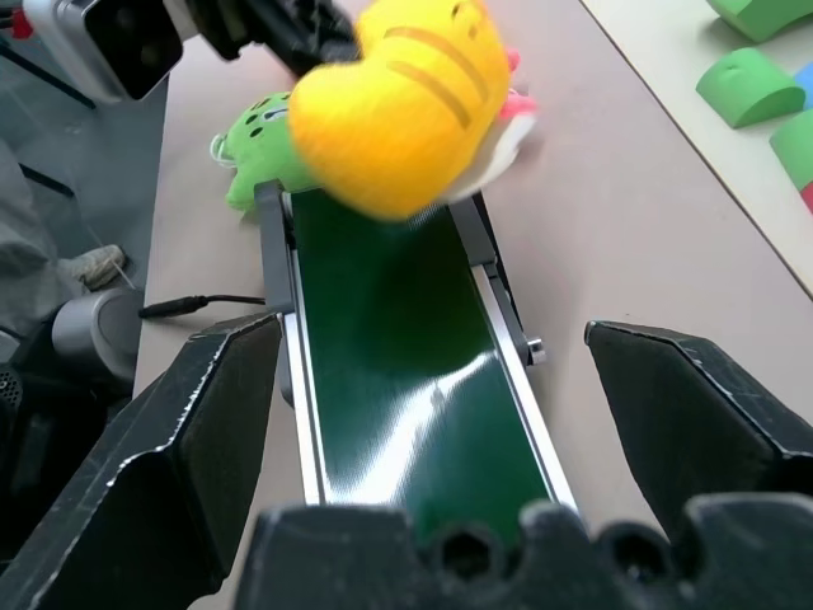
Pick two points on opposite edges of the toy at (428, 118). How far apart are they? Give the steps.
True size ~ 5.3 cm
Opposite edges: (362, 57), (473, 160)
Apparent size = sqrt((473 - 362)**2 + (160 - 57)**2) = 151 px
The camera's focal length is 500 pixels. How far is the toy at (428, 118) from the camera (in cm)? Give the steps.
Distance = focal length * true size / apparent size = 500 * 5.3 / 151 = 17.5 cm
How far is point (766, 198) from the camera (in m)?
0.313
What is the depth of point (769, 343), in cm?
26.3
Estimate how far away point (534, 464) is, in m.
0.192
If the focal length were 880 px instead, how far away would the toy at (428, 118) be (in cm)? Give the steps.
Distance = focal length * true size / apparent size = 880 * 5.3 / 151 = 30.9 cm
